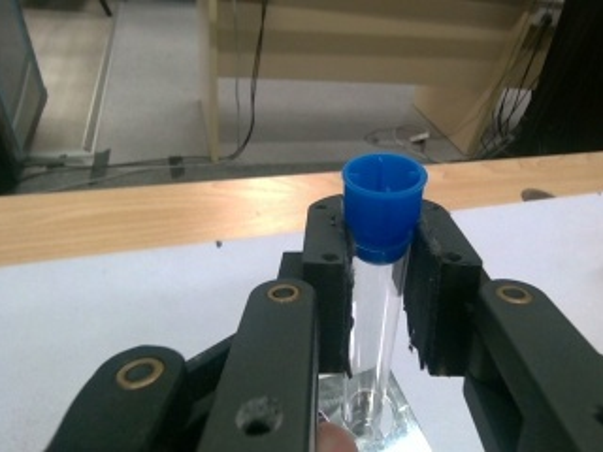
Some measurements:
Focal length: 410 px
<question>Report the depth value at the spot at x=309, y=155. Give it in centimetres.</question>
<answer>172.2cm</answer>
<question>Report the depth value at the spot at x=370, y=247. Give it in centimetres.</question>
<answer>9.4cm</answer>
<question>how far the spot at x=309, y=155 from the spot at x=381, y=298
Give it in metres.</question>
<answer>1.652m</answer>
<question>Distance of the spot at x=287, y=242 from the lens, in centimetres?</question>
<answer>30.6cm</answer>
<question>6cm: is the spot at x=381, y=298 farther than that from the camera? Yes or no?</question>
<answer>yes</answer>
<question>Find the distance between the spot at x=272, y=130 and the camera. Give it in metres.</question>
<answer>1.852m</answer>
